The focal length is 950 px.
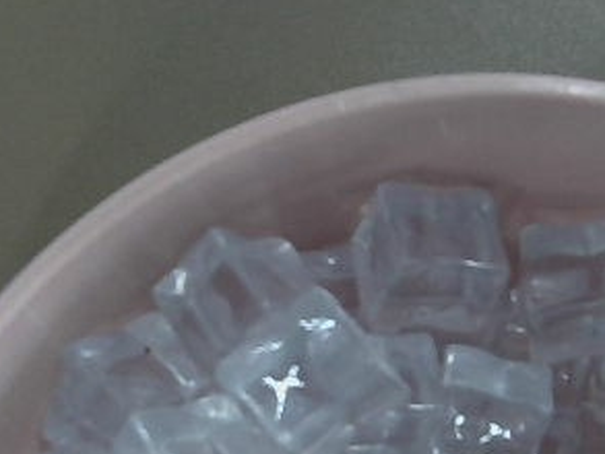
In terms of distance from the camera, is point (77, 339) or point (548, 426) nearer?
point (77, 339)

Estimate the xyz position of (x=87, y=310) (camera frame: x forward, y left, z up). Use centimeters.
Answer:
(16.4, 3.7, -1.4)

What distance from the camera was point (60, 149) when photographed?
24.5cm

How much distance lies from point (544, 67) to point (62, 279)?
0.506 feet

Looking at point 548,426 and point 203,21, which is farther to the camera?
point 203,21

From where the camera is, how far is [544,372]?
189mm

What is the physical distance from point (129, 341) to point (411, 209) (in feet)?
0.189

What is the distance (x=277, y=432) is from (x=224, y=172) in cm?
5.2

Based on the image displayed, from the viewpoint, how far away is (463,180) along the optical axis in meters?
0.178

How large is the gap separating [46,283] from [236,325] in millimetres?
39

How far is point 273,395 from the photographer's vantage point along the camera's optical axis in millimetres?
175

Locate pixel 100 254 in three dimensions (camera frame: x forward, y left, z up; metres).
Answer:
(0.155, 0.033, -0.005)

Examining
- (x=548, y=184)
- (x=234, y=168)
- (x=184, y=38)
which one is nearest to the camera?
(x=234, y=168)

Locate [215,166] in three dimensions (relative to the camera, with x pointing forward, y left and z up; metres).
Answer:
(0.152, 0.014, 0.009)

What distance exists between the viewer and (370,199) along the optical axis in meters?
0.178

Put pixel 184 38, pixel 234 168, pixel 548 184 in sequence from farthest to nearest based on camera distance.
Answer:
pixel 184 38, pixel 548 184, pixel 234 168

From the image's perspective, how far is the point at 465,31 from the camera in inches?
10.09

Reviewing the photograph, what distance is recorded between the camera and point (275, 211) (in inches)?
6.75

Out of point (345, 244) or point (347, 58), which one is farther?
point (347, 58)

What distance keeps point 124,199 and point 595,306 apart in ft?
0.311

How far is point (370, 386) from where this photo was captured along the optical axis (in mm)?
181

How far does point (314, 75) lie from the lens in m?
0.252

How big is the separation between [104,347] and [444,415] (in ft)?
0.220
